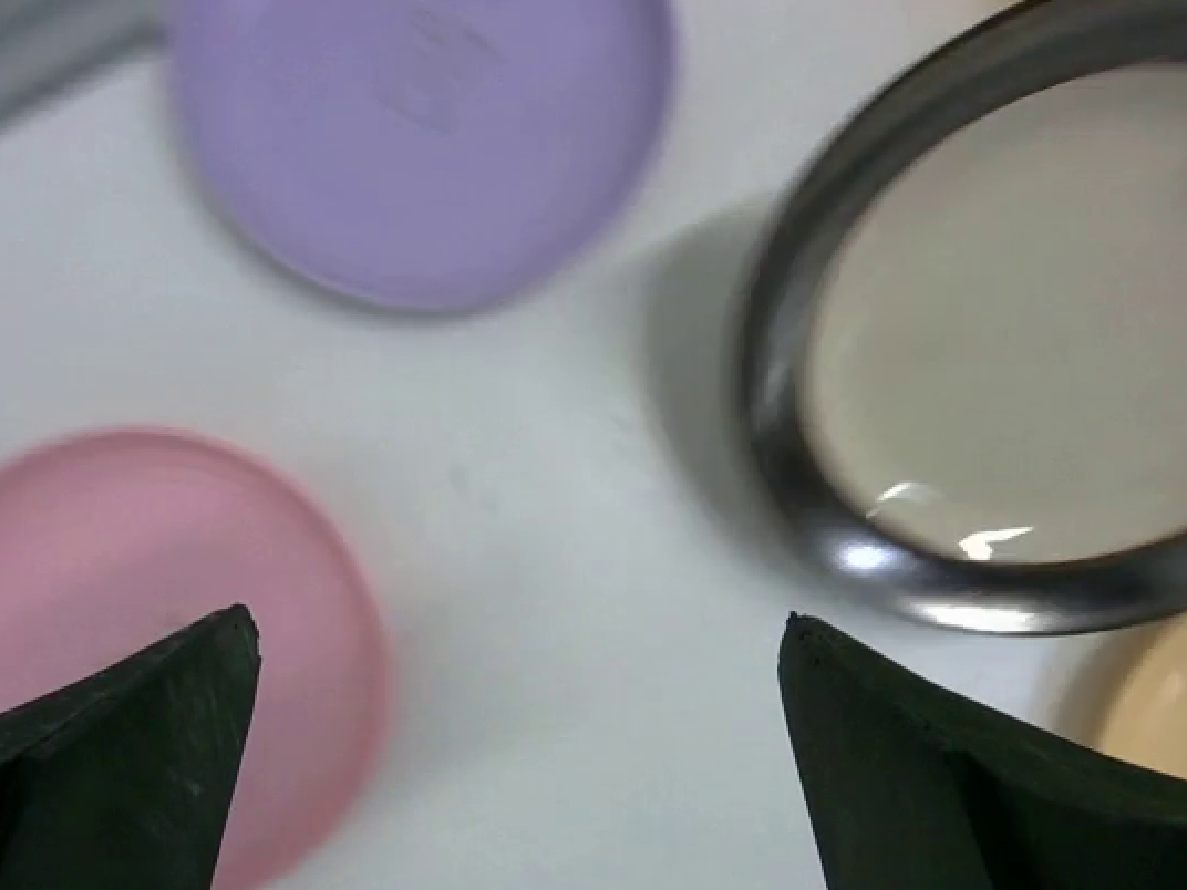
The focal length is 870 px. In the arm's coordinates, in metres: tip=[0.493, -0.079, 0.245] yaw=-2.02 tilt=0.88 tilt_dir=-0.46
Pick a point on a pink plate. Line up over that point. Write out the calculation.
Pink plate: at (96, 545)
Where the gripper would land: (541, 573)
Gap right in the image ≈ -0.186 m
Gap up in the image ≈ 0.013 m
Image right, in the arm's axes = (cos(yaw), sin(yaw)) = (cos(-2.02), sin(-2.02)) = (-0.434, -0.901)
Image up, in the arm's axes = (-sin(yaw), cos(yaw)) = (0.901, -0.434)
Move = gap right × image right + gap up × image up = -0.186 × (-0.434, -0.901) + 0.013 × (0.901, -0.434) = (0.092, 0.162) m
New position = tip + move = (0.493, -0.079) + (0.092, 0.162) = (0.585, 0.083) m
Distance to move = √(0.092² + 0.162²) = 0.186 m
Lined up to begin with (within 0.02 m)? 0.186 ≥ 0.02, so no
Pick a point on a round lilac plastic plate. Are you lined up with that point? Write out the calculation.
Round lilac plastic plate: at (419, 149)
Where the gripper would land: (541, 573)
Gap right in the image ≈ -0.048 m
Gap up in the image ≈ 0.176 m
Image right, in the arm's axes = (cos(yaw), sin(yaw)) = (cos(-2.02), sin(-2.02)) = (-0.434, -0.901)
Image up, in the arm's axes = (-sin(yaw), cos(yaw)) = (0.901, -0.434)
Move = gap right × image right + gap up × image up = -0.048 × (-0.434, -0.901) + 0.176 × (0.901, -0.434) = (0.179, -0.033) m
New position = tip + move = (0.493, -0.079) + (0.179, -0.033) = (0.672, -0.112) m
Distance to move = √(0.179² + (-0.033)²) = 0.182 m
Lined up (within 0.02 m)? 0.182 ≥ 0.02, so no
